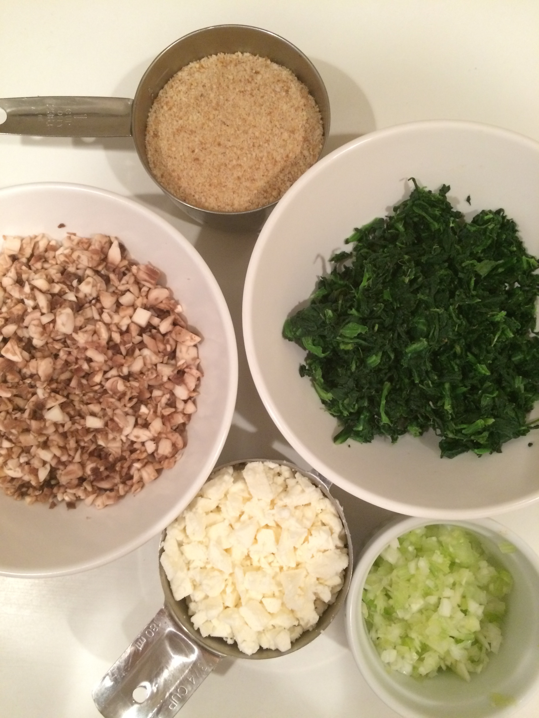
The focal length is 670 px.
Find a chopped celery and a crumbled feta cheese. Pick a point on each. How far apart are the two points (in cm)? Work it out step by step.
Chopped celery: pixel (435, 603), depth: about 26.4 cm
Crumbled feta cheese: pixel (256, 556), depth: about 25.4 cm
Offset across the image: about 7.3 cm
Depth offset = 26.4 - 25.4 = 1.0 cm
Total distance = sqrt(offset across the image^2 + depth offset^2) = sqrt(7.3^2 + 1.0^2) = 7.4 cm
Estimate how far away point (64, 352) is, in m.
0.245
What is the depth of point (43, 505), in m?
0.246
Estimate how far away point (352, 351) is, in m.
0.242
